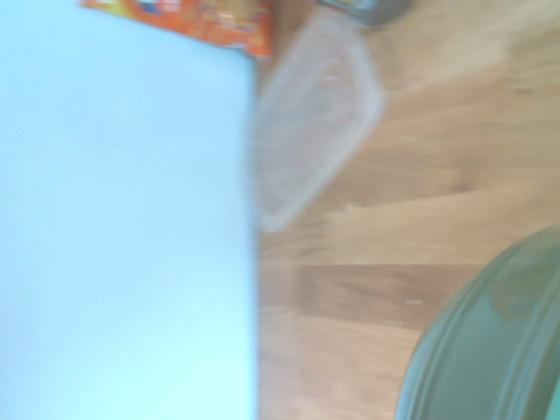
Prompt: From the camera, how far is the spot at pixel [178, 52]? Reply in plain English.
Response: That's 606mm.

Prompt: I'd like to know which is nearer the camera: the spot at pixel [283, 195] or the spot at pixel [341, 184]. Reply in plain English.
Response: The closer one is the spot at pixel [341, 184].

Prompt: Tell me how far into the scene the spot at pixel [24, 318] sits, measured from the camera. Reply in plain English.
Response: Its depth is about 484mm.

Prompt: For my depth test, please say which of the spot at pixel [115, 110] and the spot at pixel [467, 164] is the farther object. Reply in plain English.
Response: That would be the spot at pixel [115, 110].

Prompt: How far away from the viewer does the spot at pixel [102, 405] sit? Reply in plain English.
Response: Roughly 513mm from the viewpoint.

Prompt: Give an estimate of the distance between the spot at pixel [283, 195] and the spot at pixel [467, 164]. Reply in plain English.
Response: Roughly 231mm.

